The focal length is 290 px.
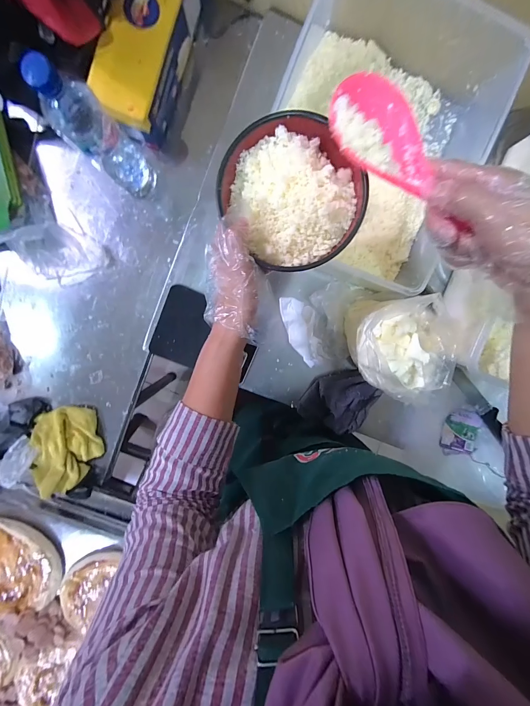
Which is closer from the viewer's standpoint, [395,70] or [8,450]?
[395,70]

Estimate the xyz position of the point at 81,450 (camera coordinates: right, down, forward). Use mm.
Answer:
(-348, 185, 560)

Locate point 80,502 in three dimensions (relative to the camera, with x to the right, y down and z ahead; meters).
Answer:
(-0.351, 0.286, 0.562)

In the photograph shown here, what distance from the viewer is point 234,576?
0.21 m

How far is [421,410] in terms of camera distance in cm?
55.4

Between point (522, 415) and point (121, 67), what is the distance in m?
0.67

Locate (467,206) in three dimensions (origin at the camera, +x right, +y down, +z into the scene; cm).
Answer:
(14.9, -10.8, 21.8)

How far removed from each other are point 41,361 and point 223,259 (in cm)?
49.0

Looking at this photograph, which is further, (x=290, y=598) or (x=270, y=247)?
(x=270, y=247)

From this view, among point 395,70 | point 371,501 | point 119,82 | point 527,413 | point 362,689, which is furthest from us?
point 395,70

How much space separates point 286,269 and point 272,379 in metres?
0.28

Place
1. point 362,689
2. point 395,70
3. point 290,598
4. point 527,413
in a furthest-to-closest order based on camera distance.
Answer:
1. point 395,70
2. point 527,413
3. point 290,598
4. point 362,689

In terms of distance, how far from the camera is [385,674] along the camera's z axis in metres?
0.13

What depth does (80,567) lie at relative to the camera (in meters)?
0.55

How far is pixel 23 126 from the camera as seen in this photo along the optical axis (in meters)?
0.52

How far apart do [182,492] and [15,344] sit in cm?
47.7

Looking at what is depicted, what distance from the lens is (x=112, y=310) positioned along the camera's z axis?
21.77 inches

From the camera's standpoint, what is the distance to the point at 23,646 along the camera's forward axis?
1.731ft

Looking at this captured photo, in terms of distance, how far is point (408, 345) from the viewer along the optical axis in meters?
0.40

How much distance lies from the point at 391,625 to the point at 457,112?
69.3cm

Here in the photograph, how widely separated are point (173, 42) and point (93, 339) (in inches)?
19.58

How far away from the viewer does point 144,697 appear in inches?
6.22

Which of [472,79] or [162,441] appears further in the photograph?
[472,79]
